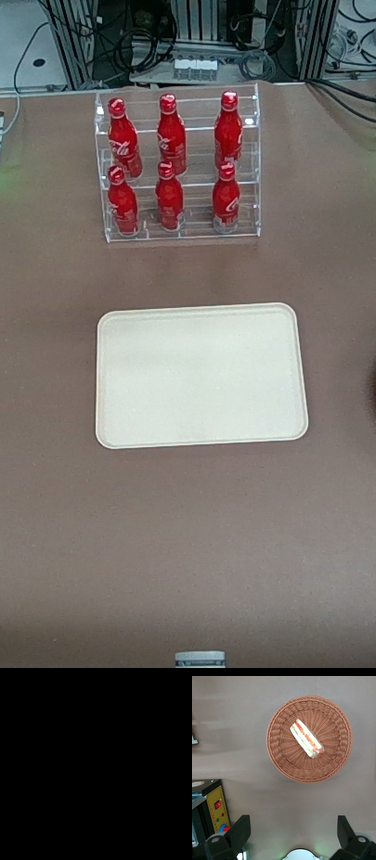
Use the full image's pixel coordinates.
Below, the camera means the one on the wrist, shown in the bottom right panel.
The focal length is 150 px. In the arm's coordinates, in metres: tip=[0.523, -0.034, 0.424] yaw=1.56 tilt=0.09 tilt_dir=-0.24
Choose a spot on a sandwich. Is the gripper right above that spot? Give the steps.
Sandwich: at (306, 739)
Spot straight below the gripper: (304, 756)
Offset right in the image: about 0.008 m
Offset up in the image: about 0.069 m
Image right, in the arm's axes = (cos(yaw), sin(yaw)) = (cos(1.56), sin(1.56)) = (0.011, 1.000)
Image up, in the arm's axes = (-sin(yaw), cos(yaw)) = (-1.000, 0.011)
Move = offset right * image right + offset up * image up = 0.008 * (0.011, 1.000) + 0.069 * (-1.000, 0.011) = (-0.069, 0.009) m
Target = tip + move = (0.523, -0.034) + (-0.069, 0.009) = (0.454, -0.025) m
Distance to move = sqrt((-0.069)^2 + 0.009^2) = 0.070 m
Lined up (within 0.02 m)? 0.070 >= 0.02, so no
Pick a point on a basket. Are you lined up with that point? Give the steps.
Basket: at (278, 760)
Spot straight below the gripper: (304, 756)
Offset right in the image: about -0.092 m
Offset up in the image: about -0.011 m
Image right, in the arm's axes = (cos(yaw), sin(yaw)) = (cos(1.56), sin(1.56)) = (0.011, 1.000)
Image up, in the arm's axes = (-sin(yaw), cos(yaw)) = (-1.000, 0.011)
Move = offset right * image right + offset up * image up = -0.092 * (0.011, 1.000) + (-0.011) * (-1.000, 0.011) = (0.010, -0.092) m
Target = tip + move = (0.523, -0.034) + (0.010, -0.092) = (0.533, -0.126) m
Distance to move = sqrt(0.010^2 + (-0.092)^2) = 0.093 m
Lined up (within 0.02 m)? 0.093 >= 0.02, so no
